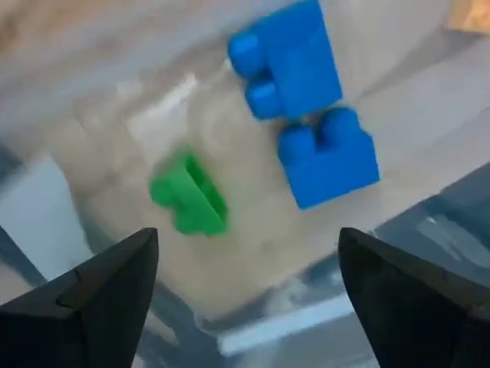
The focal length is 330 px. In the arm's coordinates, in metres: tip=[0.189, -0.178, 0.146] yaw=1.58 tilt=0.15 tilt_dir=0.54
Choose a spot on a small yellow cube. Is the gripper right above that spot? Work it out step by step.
Small yellow cube: at (486, 16)
Going straight down, the gripper lands at: (220, 116)
Error right in the image ≈ 0.168 m
Error up in the image ≈ 0.066 m
Image right, in the arm's axes = (cos(yaw), sin(yaw)) = (cos(1.58), sin(1.58)) = (-0.009, 1.000)
Image up, in the arm's axes = (-sin(yaw), cos(yaw)) = (-1.000, -0.009)
Move = error right × image right + error up × image up = 0.168 × (-0.009, 1.000) + 0.066 × (-1.000, -0.009) = (-0.068, 0.167) m
New position = tip + move = (0.189, -0.178) + (-0.068, 0.167) = (0.121, -0.011) m
Distance to move = √((-0.068)² + 0.167²) = 0.180 m
Lined up (within 0.02 m)? 0.180 ≥ 0.02, so no
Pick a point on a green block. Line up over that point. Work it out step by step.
Green block: at (184, 192)
Going straight down, the gripper lands at: (220, 116)
Error right in the image ≈ -0.028 m
Error up in the image ≈ -0.045 m
Image right, in the arm's axes = (cos(yaw), sin(yaw)) = (cos(1.58), sin(1.58)) = (-0.009, 1.000)
Image up, in the arm's axes = (-sin(yaw), cos(yaw)) = (-1.000, -0.009)
Move = error right × image right + error up × image up = -0.028 × (-0.009, 1.000) + (-0.045) × (-1.000, -0.009) = (0.045, -0.028) m
New position = tip + move = (0.189, -0.178) + (0.045, -0.028) = (0.234, -0.206) m
Distance to move = √(0.045² + (-0.028)²) = 0.053 m
Lined up already (within 0.02 m)? 0.053 ≥ 0.02, so no
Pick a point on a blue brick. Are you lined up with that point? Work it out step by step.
Blue brick: at (327, 156)
Going straight down, the gripper lands at: (220, 116)
Error right in the image ≈ 0.075 m
Error up in the image ≈ -0.024 m
Image right, in the arm's axes = (cos(yaw), sin(yaw)) = (cos(1.58), sin(1.58)) = (-0.009, 1.000)
Image up, in the arm's axes = (-sin(yaw), cos(yaw)) = (-1.000, -0.009)
Move = error right × image right + error up × image up = 0.075 × (-0.009, 1.000) + (-0.024) × (-1.000, -0.009) = (0.023, 0.075) m
New position = tip + move = (0.189, -0.178) + (0.023, 0.075) = (0.212, -0.103) m
Distance to move = √(0.023² + 0.075²) = 0.078 m
Lined up (within 0.02 m)? 0.078 ≥ 0.02, so no
